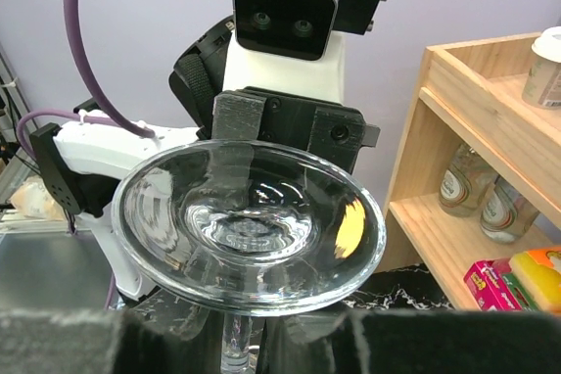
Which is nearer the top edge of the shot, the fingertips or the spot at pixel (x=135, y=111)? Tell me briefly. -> The spot at pixel (x=135, y=111) is nearer the top of the shot than the fingertips.
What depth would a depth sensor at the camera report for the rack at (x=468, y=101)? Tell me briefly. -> Somewhere near 43.9 cm.
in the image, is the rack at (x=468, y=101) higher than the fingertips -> Yes.
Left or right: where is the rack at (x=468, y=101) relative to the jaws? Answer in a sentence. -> That's right.
